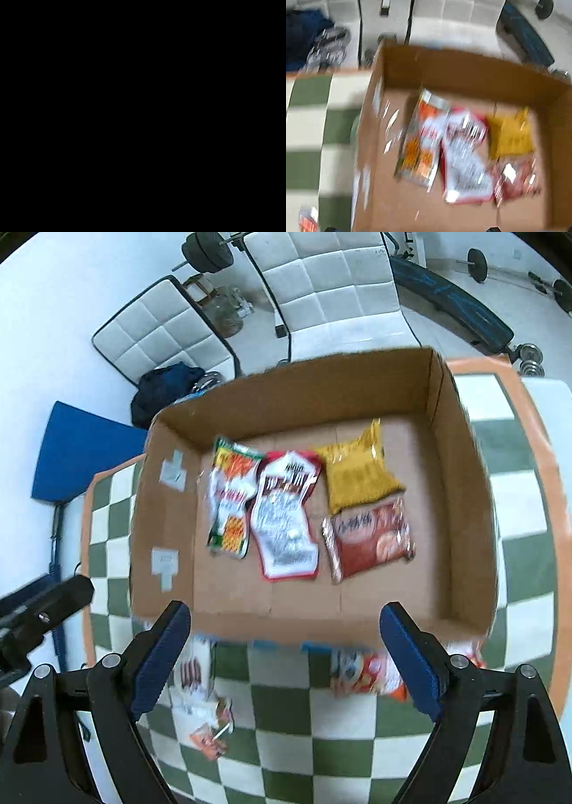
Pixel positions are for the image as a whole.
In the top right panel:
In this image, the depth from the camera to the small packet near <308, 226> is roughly 0.25 m.
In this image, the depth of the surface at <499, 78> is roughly 0.34 m.
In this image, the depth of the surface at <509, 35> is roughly 1.63 m.
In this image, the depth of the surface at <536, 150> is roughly 0.36 m.
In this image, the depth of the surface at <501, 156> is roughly 0.34 m.
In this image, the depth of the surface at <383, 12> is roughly 1.50 m.
